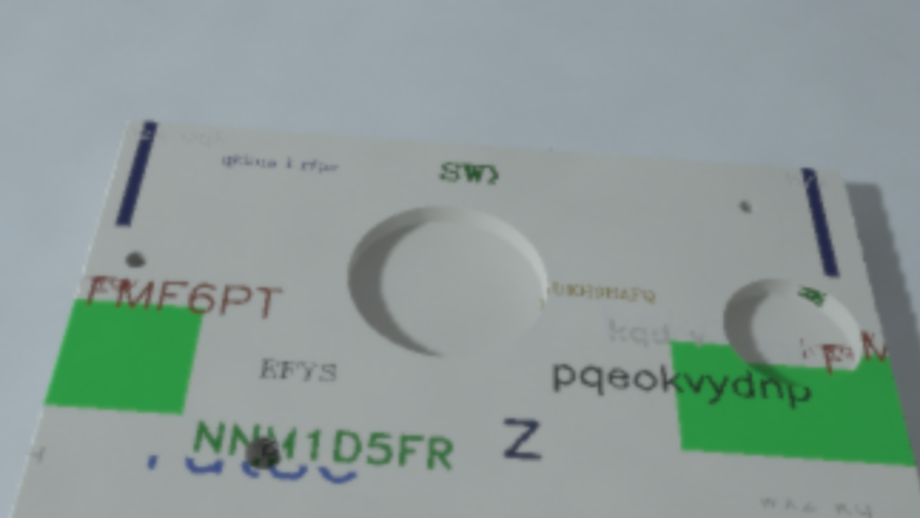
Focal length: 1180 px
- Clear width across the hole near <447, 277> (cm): 4.4
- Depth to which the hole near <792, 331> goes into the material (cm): 0.6
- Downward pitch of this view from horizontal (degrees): 48
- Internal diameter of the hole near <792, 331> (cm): 3.0
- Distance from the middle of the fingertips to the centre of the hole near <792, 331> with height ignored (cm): 13.1
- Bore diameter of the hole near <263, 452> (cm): 0.8
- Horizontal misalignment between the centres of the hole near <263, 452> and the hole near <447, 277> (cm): 6.0
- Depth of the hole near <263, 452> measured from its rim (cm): 0.7
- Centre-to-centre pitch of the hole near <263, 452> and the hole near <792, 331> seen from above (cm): 11.7
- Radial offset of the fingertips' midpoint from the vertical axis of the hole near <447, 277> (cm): 12.0
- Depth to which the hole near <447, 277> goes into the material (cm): 0.5
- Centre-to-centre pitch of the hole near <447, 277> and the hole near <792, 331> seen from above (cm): 7.6
